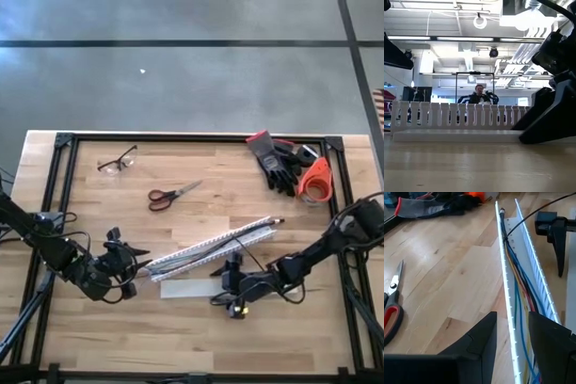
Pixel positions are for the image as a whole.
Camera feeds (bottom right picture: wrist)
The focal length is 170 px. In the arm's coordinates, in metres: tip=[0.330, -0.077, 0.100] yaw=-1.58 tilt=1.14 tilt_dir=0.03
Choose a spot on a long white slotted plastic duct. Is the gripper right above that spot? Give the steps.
Long white slotted plastic duct: at (536, 279)
Going straight down, the gripper lands at: (514, 378)
Offset right in the image ≈ 0.044 m
Offset up in the image ≈ 0.137 m
Image right, in the arm's axes = (cos(yaw), sin(yaw)) = (cos(-1.58), sin(-1.58)) = (-0.009, -1.000)
Image up, in the arm's axes = (-sin(yaw), cos(yaw)) = (1.000, -0.009)
Move = offset right · image right + offset up · image up = 0.044 · (-0.009, -1.000) + 0.137 · (1.000, -0.009) = (0.137, -0.045) m
New position = tip + move = (0.330, -0.077) + (0.137, -0.045) = (0.467, -0.122) m
Distance to move = √(0.137² + (-0.045)²) = 0.144 m
Lined up (within 0.02 m)? 0.144 ≥ 0.02, so no
